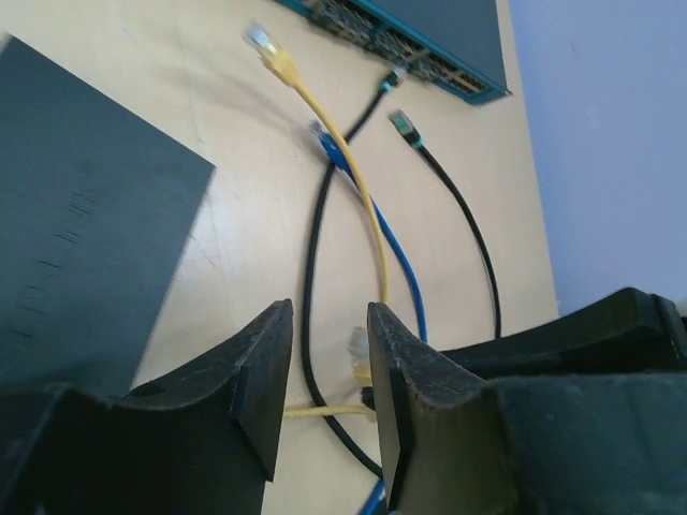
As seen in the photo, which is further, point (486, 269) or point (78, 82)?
point (486, 269)

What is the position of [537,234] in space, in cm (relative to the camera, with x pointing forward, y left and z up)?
(65.7, -30.0, 4.6)

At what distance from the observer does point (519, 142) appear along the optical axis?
25.16 inches

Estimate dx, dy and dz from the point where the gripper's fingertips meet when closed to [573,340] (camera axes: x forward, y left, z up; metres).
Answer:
(0.017, -0.096, -0.015)

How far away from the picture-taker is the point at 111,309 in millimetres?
183

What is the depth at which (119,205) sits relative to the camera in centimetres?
19.0

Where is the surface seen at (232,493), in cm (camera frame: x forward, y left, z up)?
(8.1, 2.2, -4.5)

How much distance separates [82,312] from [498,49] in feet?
1.70

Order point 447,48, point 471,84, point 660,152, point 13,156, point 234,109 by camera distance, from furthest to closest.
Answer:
point 660,152, point 471,84, point 447,48, point 234,109, point 13,156

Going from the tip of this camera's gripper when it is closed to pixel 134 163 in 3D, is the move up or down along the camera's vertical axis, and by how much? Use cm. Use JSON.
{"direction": "up", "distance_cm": 6.3}

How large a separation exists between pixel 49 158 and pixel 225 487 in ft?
0.53

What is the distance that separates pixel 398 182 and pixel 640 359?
0.889ft

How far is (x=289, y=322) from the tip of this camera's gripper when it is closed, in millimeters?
18

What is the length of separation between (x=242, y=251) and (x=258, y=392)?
17.1 cm

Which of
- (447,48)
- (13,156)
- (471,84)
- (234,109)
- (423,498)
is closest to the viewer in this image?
(423,498)

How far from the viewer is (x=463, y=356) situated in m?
0.19

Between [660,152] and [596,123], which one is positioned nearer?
[660,152]

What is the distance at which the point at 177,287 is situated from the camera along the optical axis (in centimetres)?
23.1

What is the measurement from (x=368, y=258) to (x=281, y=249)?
3.57 inches

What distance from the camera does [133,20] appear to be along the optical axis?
227 mm

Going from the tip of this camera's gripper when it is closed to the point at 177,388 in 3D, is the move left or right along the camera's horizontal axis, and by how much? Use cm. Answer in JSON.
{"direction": "left", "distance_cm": 2.4}

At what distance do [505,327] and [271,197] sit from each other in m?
0.38

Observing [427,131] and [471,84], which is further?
[471,84]

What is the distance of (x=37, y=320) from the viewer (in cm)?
16.3

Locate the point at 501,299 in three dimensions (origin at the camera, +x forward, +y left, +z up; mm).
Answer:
(534, -198, -46)

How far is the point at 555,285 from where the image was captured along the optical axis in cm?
70.7

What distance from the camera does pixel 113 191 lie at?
188 millimetres
